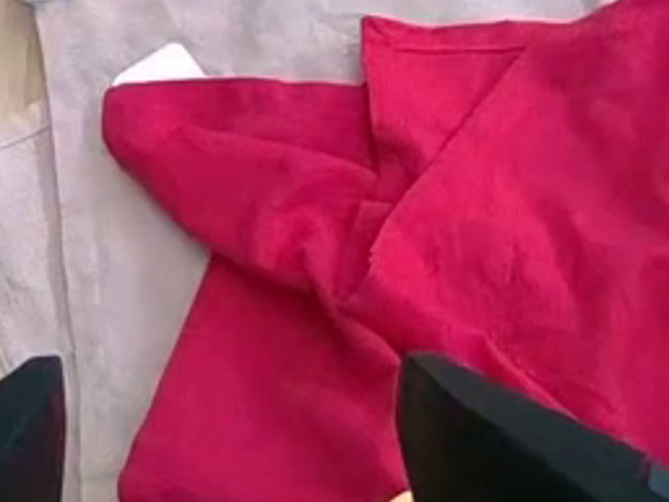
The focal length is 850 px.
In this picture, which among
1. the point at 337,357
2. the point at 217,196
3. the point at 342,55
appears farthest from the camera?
the point at 342,55

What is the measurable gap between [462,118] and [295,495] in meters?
0.16

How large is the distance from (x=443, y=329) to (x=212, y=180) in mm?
103

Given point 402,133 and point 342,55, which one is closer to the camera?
point 402,133

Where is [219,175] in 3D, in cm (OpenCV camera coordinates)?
(-4.5, -2.9, 32.3)

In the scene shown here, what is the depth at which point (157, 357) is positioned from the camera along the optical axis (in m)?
0.31

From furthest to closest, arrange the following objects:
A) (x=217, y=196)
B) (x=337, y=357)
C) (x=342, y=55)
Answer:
(x=342, y=55) → (x=217, y=196) → (x=337, y=357)

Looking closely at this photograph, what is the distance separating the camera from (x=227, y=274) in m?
0.32

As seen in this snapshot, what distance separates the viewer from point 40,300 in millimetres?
325

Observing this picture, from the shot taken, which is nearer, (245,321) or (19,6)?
(245,321)

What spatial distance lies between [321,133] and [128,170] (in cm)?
7.9

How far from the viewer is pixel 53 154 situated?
0.35 m

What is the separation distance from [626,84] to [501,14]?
60mm

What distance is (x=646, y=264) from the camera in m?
0.31

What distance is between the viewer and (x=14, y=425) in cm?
7.7

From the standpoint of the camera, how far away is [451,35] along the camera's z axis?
361 millimetres

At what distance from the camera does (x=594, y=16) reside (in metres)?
0.36

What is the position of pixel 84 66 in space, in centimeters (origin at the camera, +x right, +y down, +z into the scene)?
(-11.1, -8.2, 36.2)

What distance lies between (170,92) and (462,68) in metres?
0.12

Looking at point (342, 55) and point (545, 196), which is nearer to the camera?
point (545, 196)

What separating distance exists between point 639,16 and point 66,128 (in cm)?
22.9

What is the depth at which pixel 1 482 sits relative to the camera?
0.07 m

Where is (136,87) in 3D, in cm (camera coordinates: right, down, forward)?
(-8.4, -7.0, 35.2)
